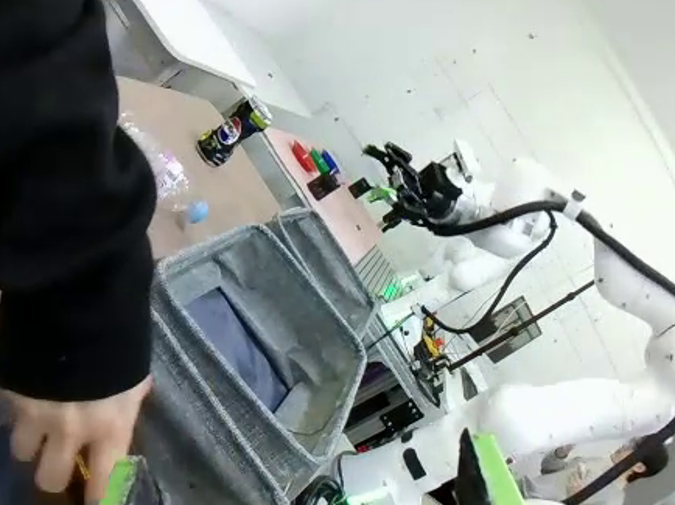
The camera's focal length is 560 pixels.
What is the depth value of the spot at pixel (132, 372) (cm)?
26.5 centimetres
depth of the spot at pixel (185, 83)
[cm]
146.5 centimetres
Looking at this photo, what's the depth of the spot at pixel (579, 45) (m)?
3.187 metres
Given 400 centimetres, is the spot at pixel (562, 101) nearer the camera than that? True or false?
True
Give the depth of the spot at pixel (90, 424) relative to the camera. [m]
0.268 metres
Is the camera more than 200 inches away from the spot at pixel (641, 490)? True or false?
False
